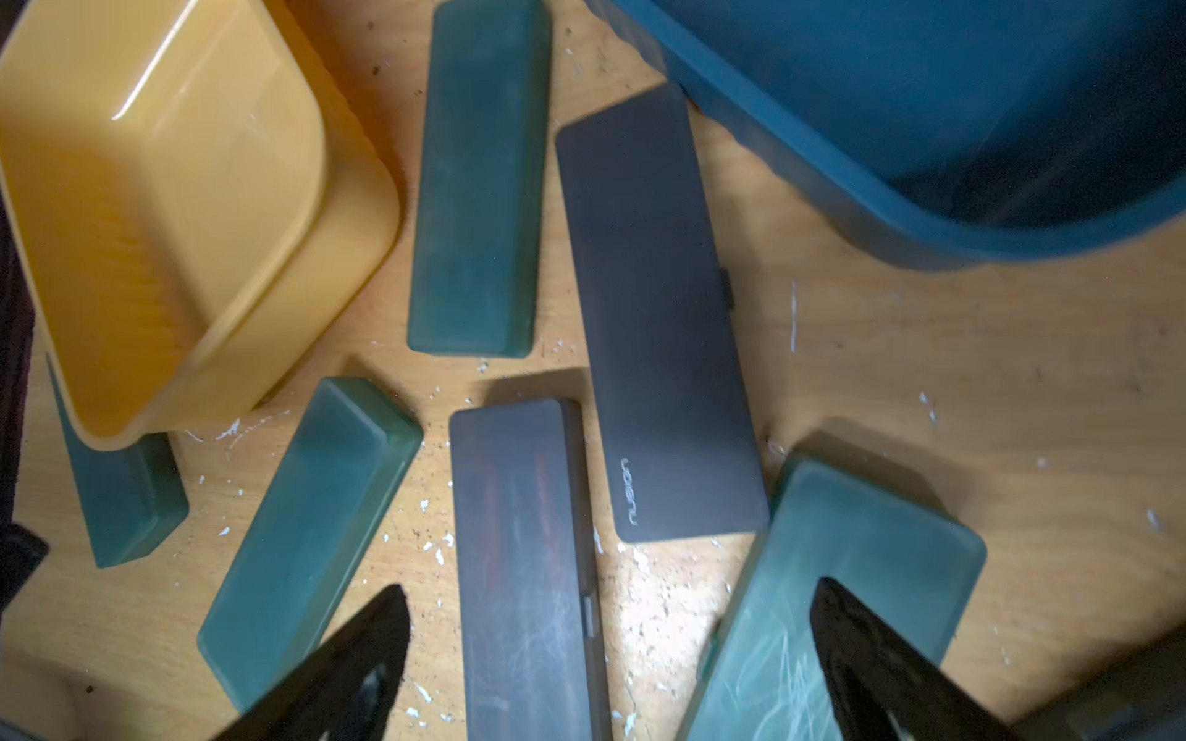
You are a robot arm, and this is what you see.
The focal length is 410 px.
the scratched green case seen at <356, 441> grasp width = 72 mm
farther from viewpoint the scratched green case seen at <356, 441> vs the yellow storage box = The yellow storage box
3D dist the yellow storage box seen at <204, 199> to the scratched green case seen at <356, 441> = 259 mm
